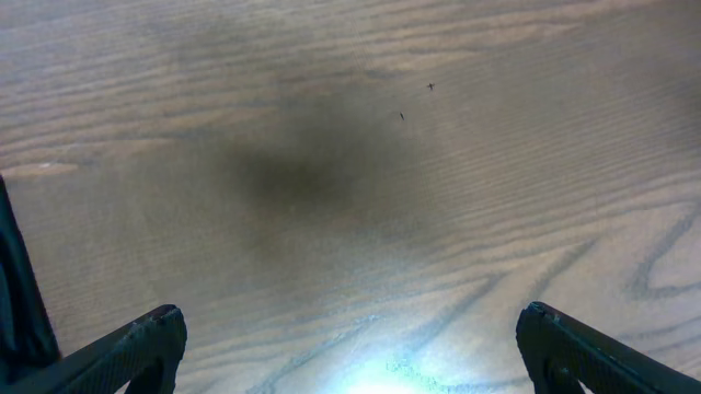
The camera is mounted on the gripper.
How should I move, left or right, to get my gripper in line with the black fabric near (x=30, y=354)? Answer: left
How far is the black fabric near (x=30, y=354) from where the picture was taken, in metres? Answer: 0.226 metres
vertical gripper-frame offset to the black fabric near (x=30, y=354), in metres? Answer: 0.117 metres down
